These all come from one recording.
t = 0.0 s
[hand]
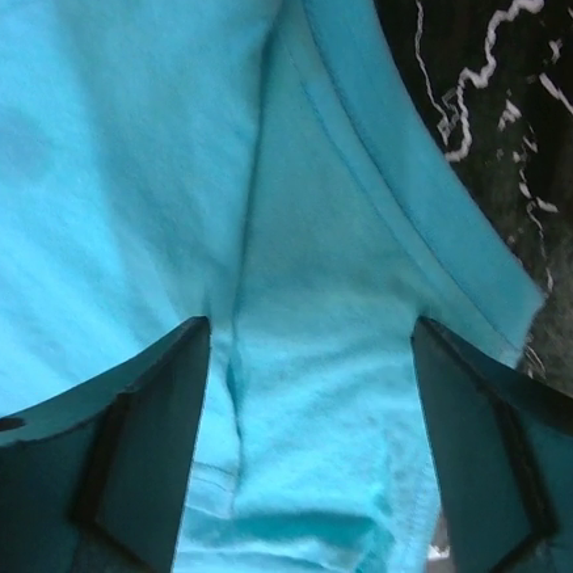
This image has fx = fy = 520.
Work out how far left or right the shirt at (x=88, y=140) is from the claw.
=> left: 58 mm
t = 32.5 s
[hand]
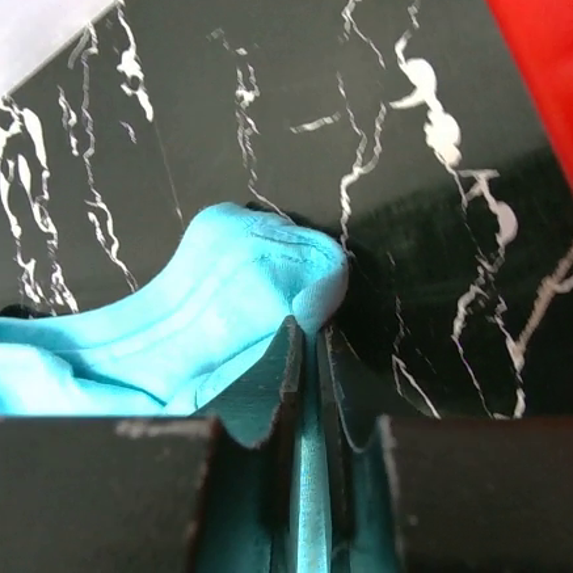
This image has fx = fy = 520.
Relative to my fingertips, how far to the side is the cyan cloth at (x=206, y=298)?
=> left: 34 mm
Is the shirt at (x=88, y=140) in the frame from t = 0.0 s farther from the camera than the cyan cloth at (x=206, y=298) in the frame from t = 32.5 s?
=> nope
